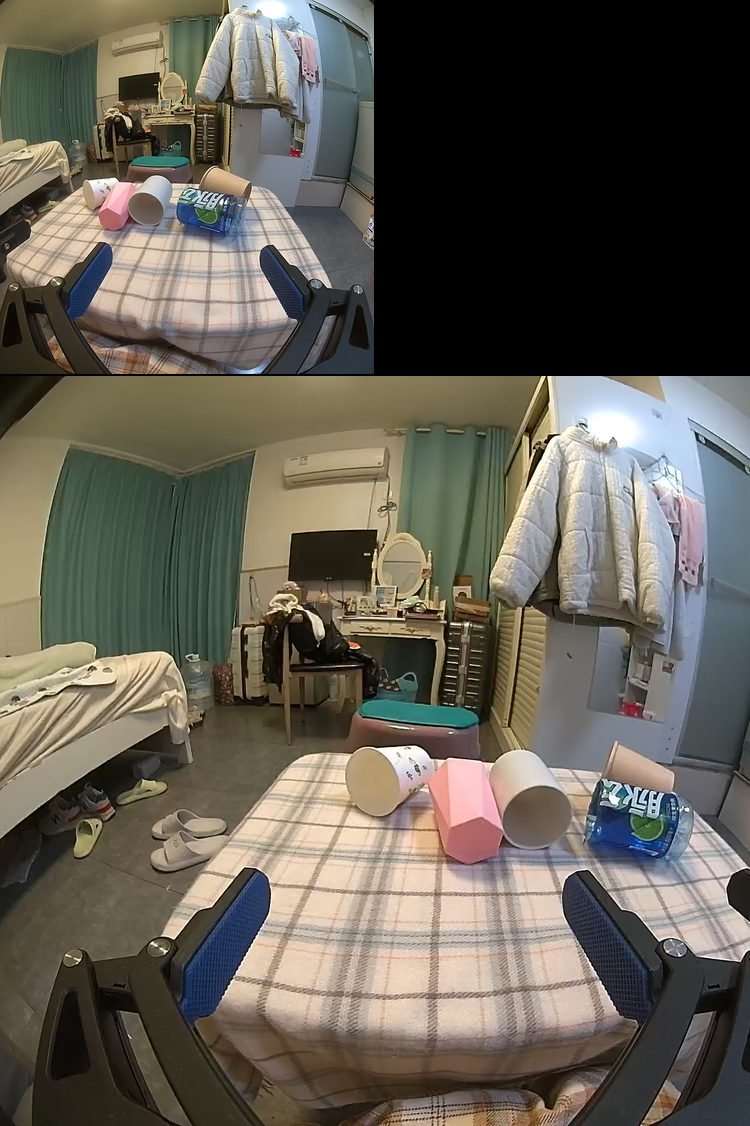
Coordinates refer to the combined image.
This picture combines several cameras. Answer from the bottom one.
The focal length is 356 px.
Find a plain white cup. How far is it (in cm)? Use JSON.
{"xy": [529, 800], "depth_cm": 30.7}
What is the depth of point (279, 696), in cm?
257.7
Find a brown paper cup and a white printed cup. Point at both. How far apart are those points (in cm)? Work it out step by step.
Brown paper cup: pixel (636, 769), depth ≈ 34.9 cm
White printed cup: pixel (388, 778), depth ≈ 34.5 cm
Gap in the image plane ≈ 27.8 cm
Depth gap = 34.9 − 34.5 = 0.4 cm
Total distance = √(gap in the image plane² + depth gap²) = √(27.8² + 0.4²) = 27.8 cm
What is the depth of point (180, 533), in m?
2.36
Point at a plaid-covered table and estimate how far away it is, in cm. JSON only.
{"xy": [405, 930], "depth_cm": 23.0}
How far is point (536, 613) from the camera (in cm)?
157.7
